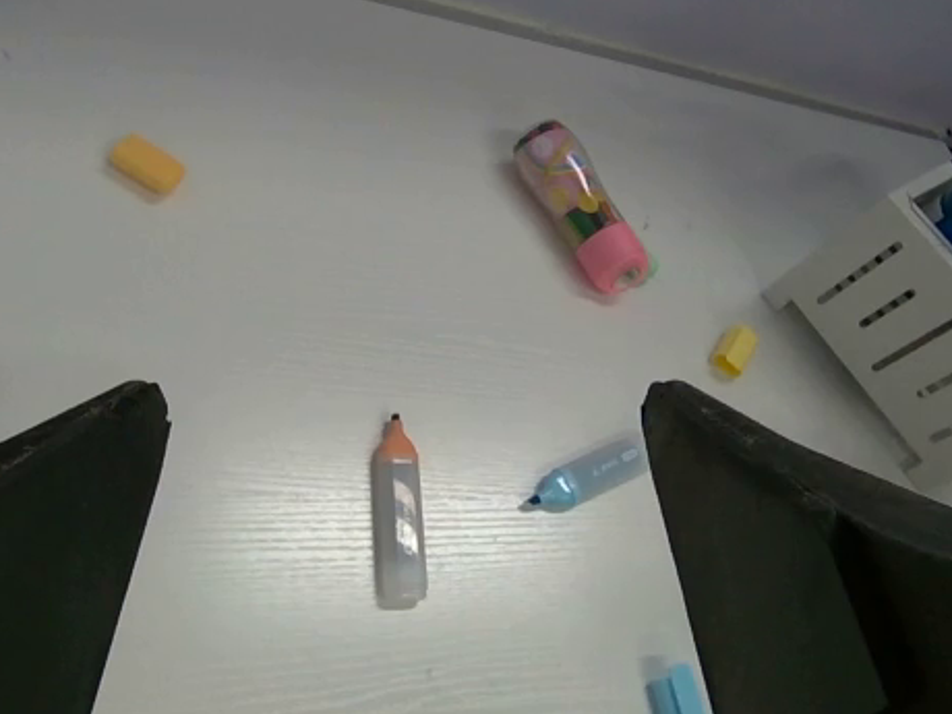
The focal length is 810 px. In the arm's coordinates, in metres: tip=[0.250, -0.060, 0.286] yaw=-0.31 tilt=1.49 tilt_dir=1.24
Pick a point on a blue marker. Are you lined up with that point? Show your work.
Blue marker: pixel (609, 466)
Spot straight below the gripper: (212, 668)
Gap right in the image ≈ 0.215 m
Gap up in the image ≈ 0.126 m
Image right, in the arm's axes = (cos(yaw), sin(yaw)) = (cos(-0.31), sin(-0.31)) = (0.952, -0.305)
Image up, in the arm's axes = (-sin(yaw), cos(yaw)) = (0.305, 0.952)
Move = gap right × image right + gap up × image up = 0.215 × (0.952, -0.305) + 0.126 × (0.305, 0.952) = (0.243, 0.054) m
New position = tip + move = (0.250, -0.060) + (0.243, 0.054) = (0.493, -0.006) m
Distance to move = √(0.243² + 0.054²) = 0.249 m
Lined up (within 0.02 m)? 0.249 ≥ 0.02, so no
